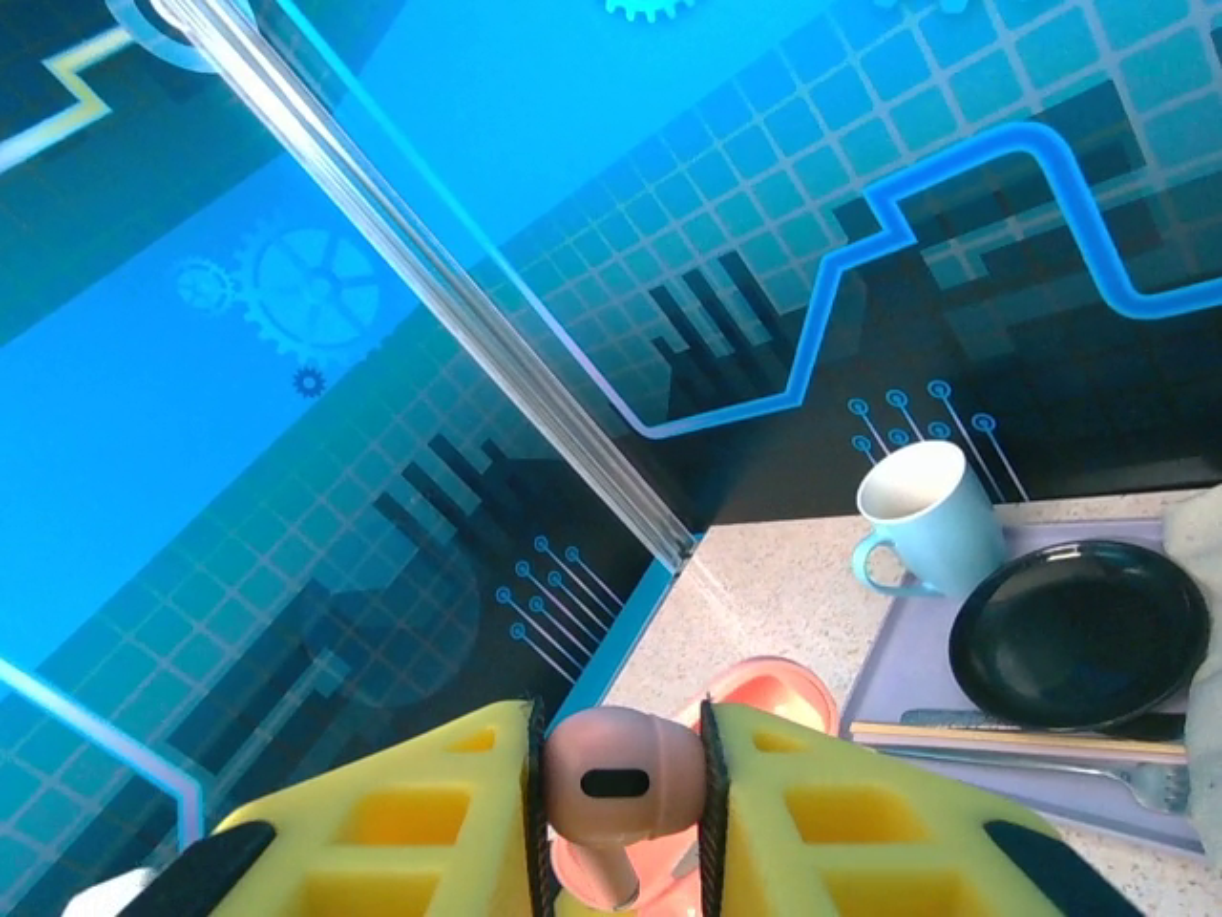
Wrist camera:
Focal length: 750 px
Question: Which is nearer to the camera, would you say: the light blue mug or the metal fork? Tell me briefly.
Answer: The metal fork is closer.

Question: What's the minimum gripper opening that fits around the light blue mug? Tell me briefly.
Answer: It measures about 9.4 cm.

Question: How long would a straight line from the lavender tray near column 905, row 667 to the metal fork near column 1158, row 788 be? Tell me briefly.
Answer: The distance is about 18.0 cm.

